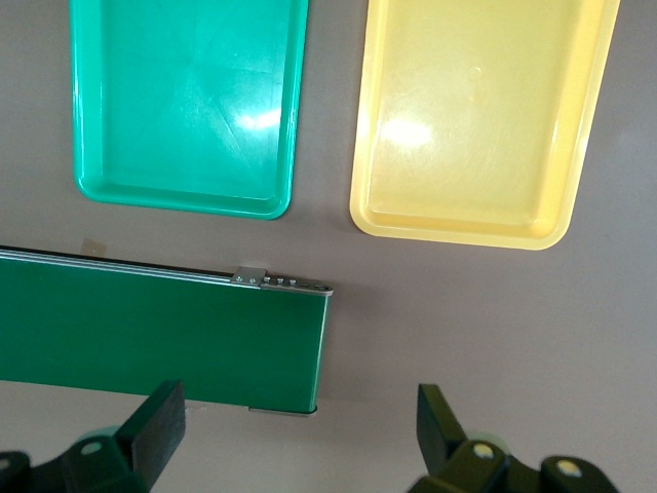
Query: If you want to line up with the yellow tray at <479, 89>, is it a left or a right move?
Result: right
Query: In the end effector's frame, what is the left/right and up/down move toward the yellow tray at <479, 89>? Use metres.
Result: right 0.188 and up 0.210
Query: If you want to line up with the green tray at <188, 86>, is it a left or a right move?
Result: left
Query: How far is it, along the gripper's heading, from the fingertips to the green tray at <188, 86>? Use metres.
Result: 0.325
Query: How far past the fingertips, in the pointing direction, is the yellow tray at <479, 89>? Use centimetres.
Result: 32.4
